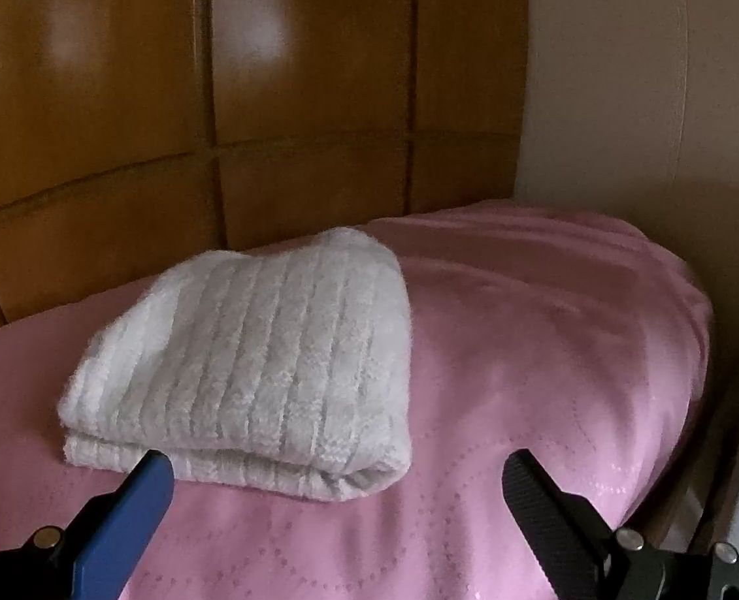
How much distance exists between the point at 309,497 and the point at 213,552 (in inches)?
1.92

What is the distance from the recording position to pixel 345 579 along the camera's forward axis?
0.132 meters

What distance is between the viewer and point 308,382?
15.6 centimetres

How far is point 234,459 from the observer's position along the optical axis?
0.152 meters

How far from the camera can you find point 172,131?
39.8 centimetres

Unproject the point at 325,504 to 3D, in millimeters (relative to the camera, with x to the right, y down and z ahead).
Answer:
(-18, 89, 160)

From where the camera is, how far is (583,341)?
0.283m

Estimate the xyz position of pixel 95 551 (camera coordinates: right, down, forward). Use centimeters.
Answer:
(-5.7, 5.2, 5.8)

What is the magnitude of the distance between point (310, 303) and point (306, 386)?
0.166 ft

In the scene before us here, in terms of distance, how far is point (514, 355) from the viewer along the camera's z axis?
267mm

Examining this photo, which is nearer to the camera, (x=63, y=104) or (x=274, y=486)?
(x=274, y=486)

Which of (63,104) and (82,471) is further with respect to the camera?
(63,104)

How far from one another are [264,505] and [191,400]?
57mm

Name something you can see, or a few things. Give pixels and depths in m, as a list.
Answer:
- white ribbed garment (244, 363): 0.162 m

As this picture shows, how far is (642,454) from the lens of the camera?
212mm

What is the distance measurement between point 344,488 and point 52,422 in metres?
0.190

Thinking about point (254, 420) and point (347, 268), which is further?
point (347, 268)

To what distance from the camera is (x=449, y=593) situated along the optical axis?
12.9cm
